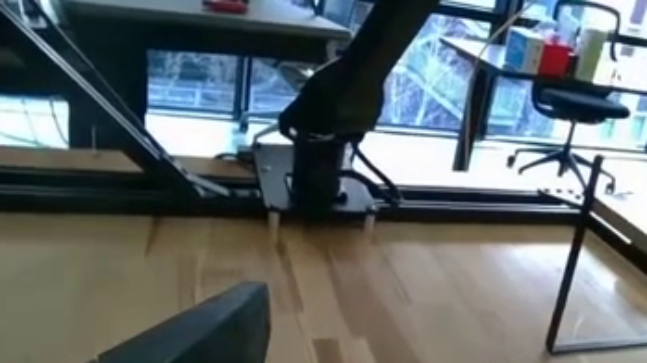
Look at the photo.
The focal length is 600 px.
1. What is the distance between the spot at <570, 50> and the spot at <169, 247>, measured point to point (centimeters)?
That's roughly 223.3cm.
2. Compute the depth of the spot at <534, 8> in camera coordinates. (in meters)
The camera is 3.954m from the spot at <534, 8>.
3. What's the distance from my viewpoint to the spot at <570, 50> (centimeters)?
240.4cm or so.
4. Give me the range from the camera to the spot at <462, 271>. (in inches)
The spot at <462, 271> sits about 24.4in away.
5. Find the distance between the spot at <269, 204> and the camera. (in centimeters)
The camera is 67.8cm from the spot at <269, 204>.
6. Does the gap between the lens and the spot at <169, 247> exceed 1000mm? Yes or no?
No.
